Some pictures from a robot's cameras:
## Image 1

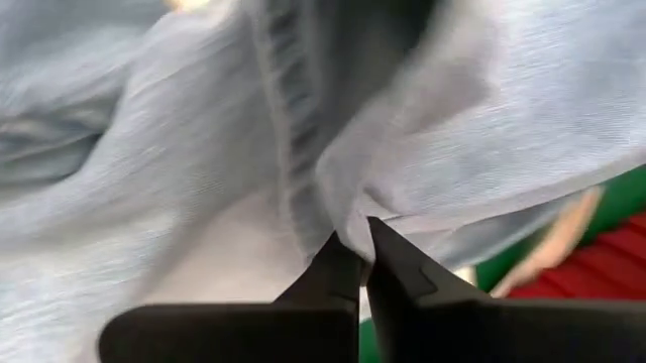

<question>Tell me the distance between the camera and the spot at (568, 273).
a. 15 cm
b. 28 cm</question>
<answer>b. 28 cm</answer>
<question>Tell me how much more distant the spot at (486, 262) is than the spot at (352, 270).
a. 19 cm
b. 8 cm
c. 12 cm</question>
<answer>a. 19 cm</answer>
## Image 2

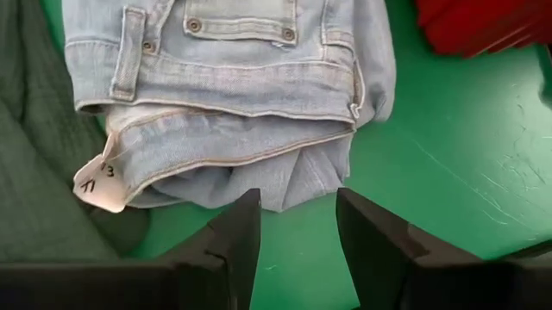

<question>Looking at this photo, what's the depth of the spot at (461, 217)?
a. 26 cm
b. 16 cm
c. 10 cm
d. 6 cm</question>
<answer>a. 26 cm</answer>
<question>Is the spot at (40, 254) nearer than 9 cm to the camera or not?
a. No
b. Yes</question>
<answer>a. No</answer>
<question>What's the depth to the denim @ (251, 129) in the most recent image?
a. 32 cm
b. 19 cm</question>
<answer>b. 19 cm</answer>
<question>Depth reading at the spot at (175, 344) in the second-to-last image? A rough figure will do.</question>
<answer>4 cm</answer>
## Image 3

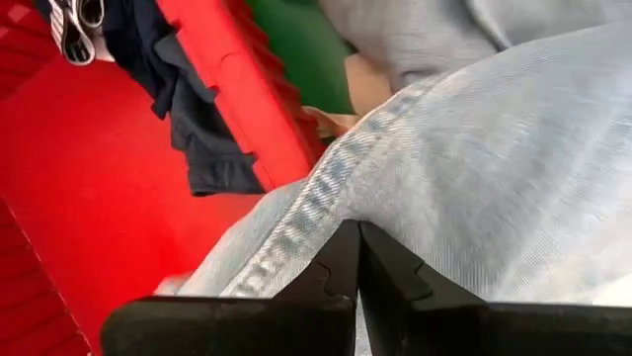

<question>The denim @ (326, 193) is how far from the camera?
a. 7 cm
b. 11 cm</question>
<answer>b. 11 cm</answer>
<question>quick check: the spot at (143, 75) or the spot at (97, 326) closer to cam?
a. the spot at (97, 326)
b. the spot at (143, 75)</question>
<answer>b. the spot at (143, 75)</answer>
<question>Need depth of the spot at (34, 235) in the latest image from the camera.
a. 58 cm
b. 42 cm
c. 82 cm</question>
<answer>b. 42 cm</answer>
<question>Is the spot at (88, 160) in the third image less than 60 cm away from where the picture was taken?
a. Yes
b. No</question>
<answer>a. Yes</answer>
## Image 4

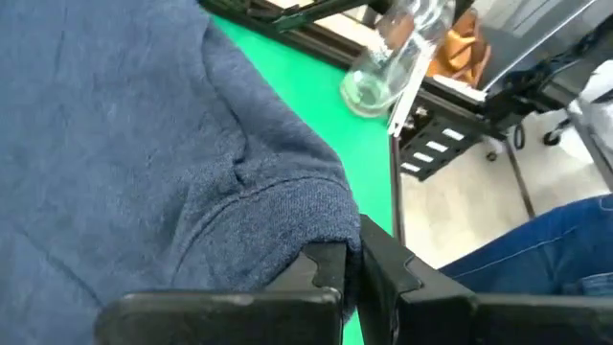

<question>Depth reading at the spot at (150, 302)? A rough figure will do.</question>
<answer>4 cm</answer>
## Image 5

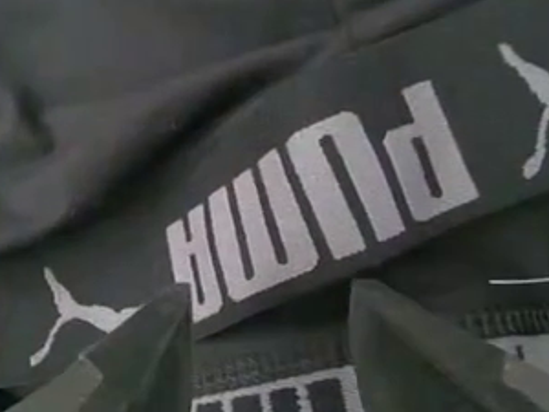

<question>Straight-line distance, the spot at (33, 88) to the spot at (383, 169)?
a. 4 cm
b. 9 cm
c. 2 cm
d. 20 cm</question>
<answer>b. 9 cm</answer>
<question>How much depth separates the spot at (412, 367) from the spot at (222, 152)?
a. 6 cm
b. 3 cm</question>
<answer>a. 6 cm</answer>
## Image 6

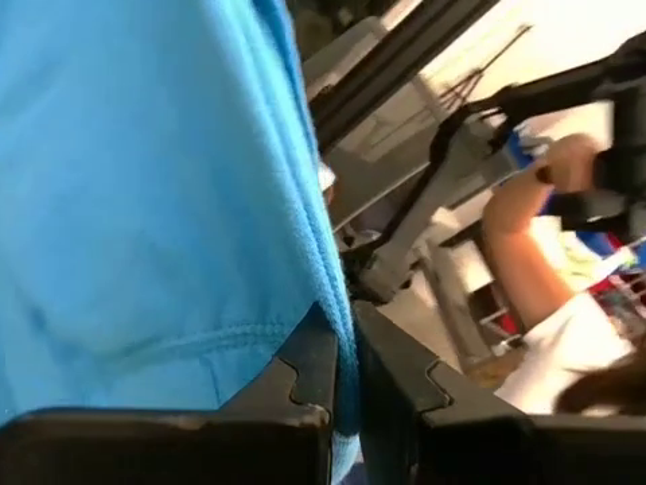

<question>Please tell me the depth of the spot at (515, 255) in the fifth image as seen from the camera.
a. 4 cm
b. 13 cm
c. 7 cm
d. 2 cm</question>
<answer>b. 13 cm</answer>
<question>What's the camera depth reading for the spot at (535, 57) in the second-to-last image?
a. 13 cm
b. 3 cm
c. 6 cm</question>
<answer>a. 13 cm</answer>
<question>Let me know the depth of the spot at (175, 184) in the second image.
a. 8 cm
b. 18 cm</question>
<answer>b. 18 cm</answer>
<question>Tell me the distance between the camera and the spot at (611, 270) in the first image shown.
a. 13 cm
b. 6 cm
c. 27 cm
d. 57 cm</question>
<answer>c. 27 cm</answer>
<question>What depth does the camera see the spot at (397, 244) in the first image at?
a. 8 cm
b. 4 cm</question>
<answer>a. 8 cm</answer>
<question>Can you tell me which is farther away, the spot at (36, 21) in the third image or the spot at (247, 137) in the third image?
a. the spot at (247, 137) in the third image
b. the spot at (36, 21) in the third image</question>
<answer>b. the spot at (36, 21) in the third image</answer>
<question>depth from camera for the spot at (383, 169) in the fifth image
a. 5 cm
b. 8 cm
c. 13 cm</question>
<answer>c. 13 cm</answer>
